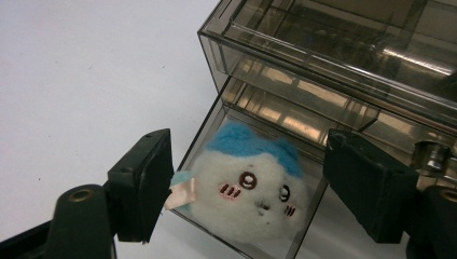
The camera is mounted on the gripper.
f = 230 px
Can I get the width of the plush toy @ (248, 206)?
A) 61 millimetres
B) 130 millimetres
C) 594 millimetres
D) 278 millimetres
A
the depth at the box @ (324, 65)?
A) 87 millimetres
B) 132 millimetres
A
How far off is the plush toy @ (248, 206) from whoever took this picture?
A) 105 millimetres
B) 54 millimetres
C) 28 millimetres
A
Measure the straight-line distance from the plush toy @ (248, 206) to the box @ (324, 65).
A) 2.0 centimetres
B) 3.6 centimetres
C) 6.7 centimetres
C
